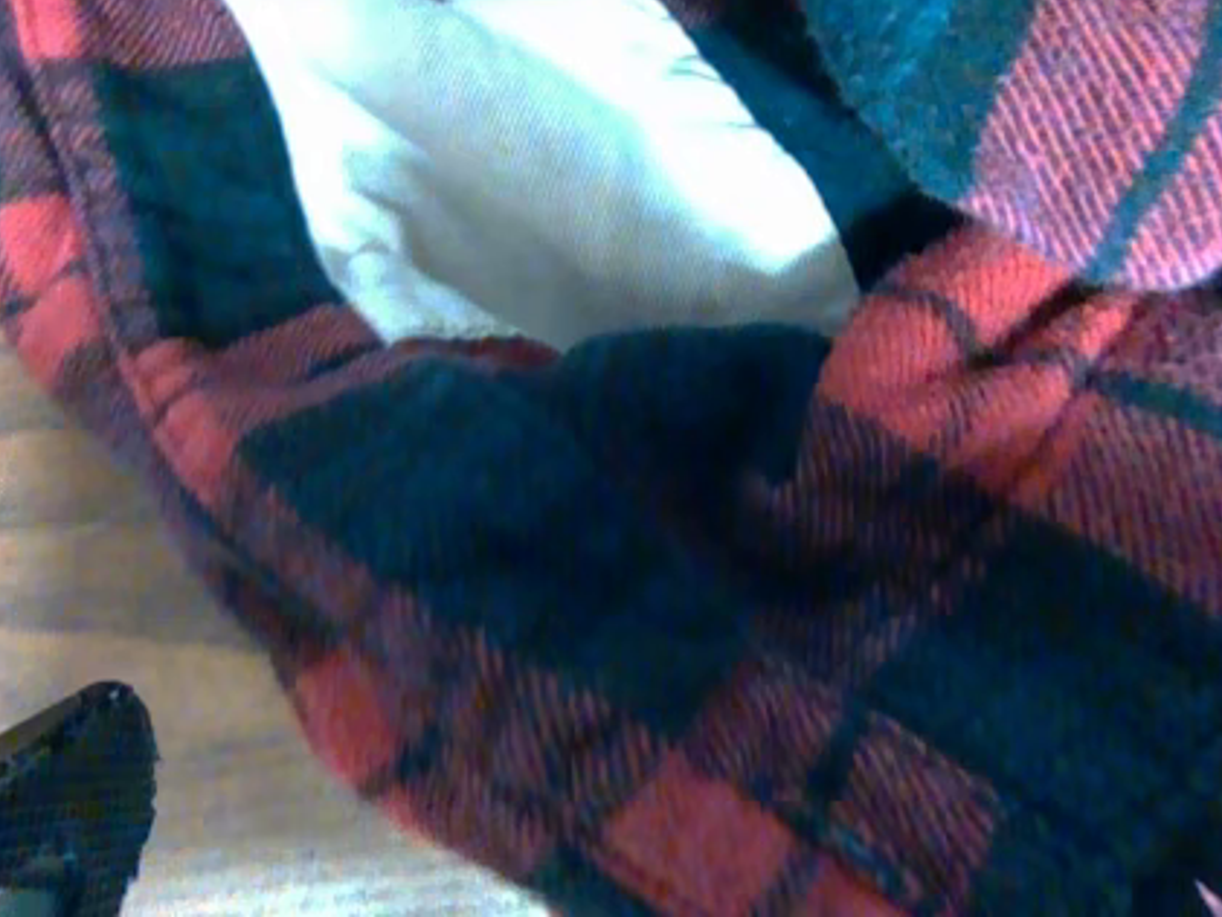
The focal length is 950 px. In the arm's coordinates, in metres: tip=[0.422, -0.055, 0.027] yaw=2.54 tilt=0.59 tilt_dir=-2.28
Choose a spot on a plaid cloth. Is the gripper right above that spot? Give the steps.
Plaid cloth: at (779, 622)
Where the gripper would land: (572, 730)
Offset right in the image ~ 0.017 m
Offset up in the image ~ 0.013 m
Image right, in the arm's axes = (cos(yaw), sin(yaw)) = (cos(2.54), sin(2.54)) = (-0.824, 0.566)
Image up, in the arm's axes = (-sin(yaw), cos(yaw)) = (-0.566, -0.824)
Move = offset right * image right + offset up * image up = 0.017 * (-0.824, 0.566) + 0.013 * (-0.566, -0.824) = (-0.021, -0.001) m
Target = tip + move = (0.422, -0.055) + (-0.021, -0.001) = (0.401, -0.056) m
Distance to move = sqrt((-0.021)**2 + (-0.001)**2) = 0.021 m
Lined up (within 0.02 m)? 0.021 >= 0.02, so no
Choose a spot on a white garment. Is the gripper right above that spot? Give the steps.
White garment: at (552, 192)
Where the gripper would land: (572, 730)
Offset right in the image ~ -0.003 m
Offset up in the image ~ 0.059 m
Image right, in the arm's axes = (cos(yaw), sin(yaw)) = (cos(2.54), sin(2.54)) = (-0.824, 0.566)
Image up, in the arm's axes = (-sin(yaw), cos(yaw)) = (-0.566, -0.824)
Move = offset right * image right + offset up * image up = -0.003 * (-0.824, 0.566) + 0.059 * (-0.566, -0.824) = (-0.031, -0.050) m
Target = tip + move = (0.422, -0.055) + (-0.031, -0.050) = (0.391, -0.105) m
Distance to move = sqrt((-0.031)**2 + (-0.050)**2) = 0.059 m
Lined up (within 0.02 m)? 0.059 >= 0.02, so no
